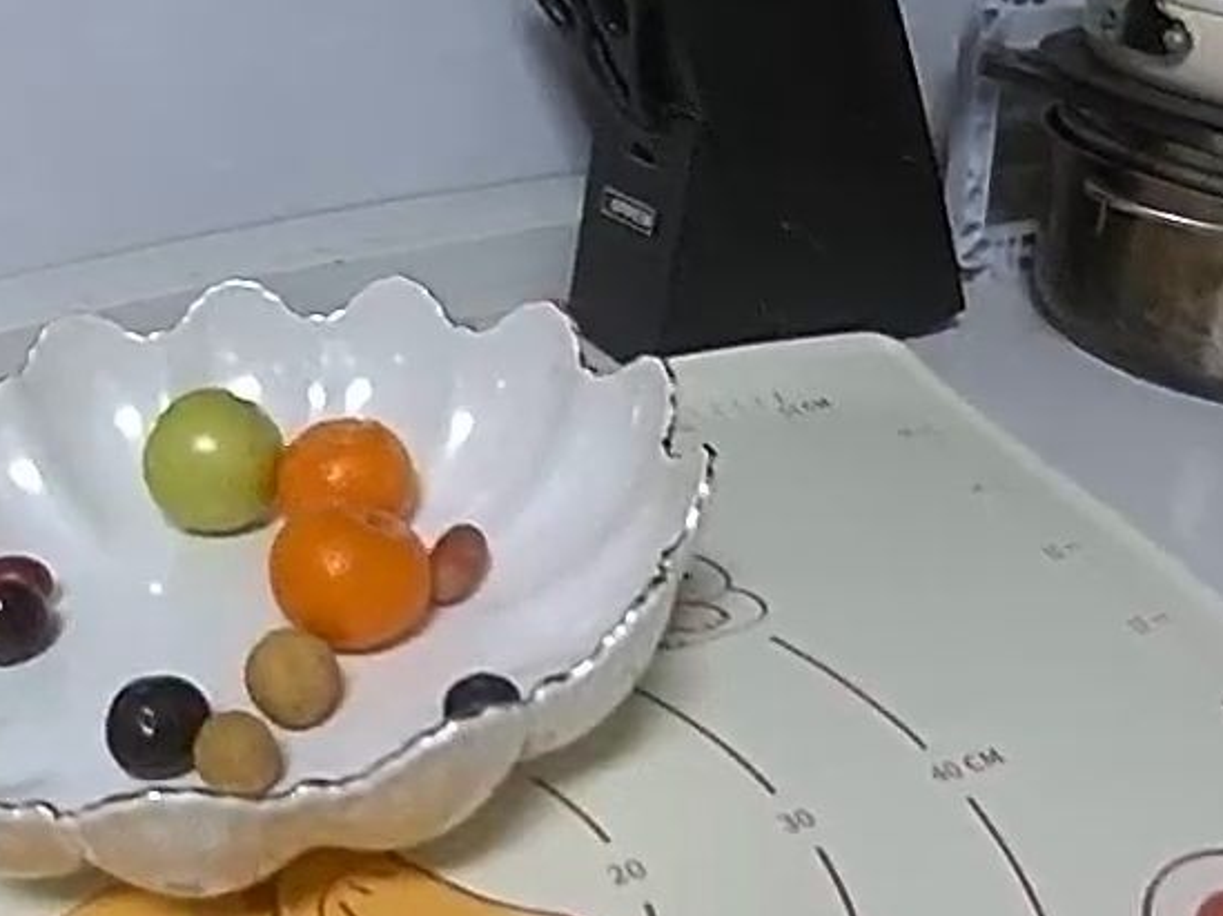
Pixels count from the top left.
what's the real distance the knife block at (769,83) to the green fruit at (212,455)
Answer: 26.7 centimeters
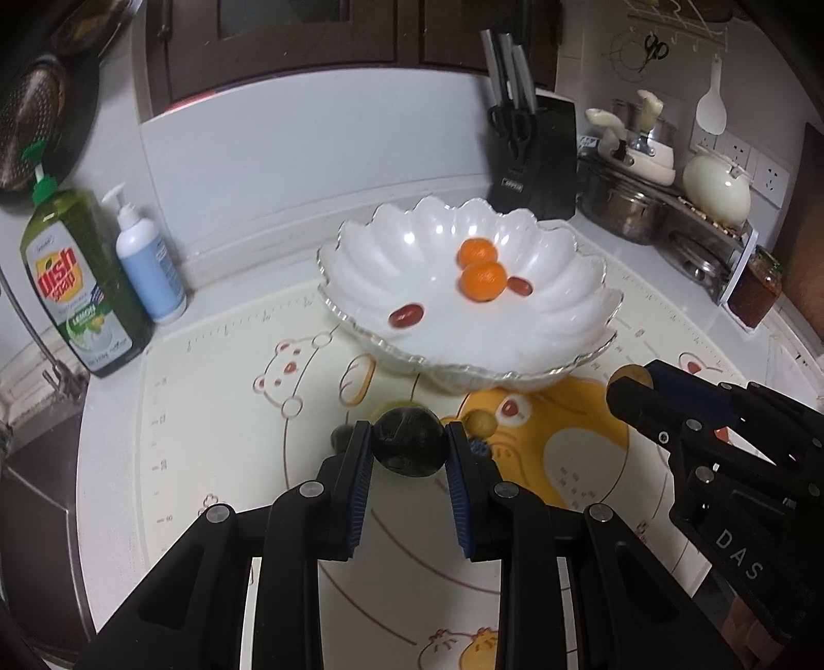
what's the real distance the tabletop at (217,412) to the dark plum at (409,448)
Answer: 21.6 centimeters
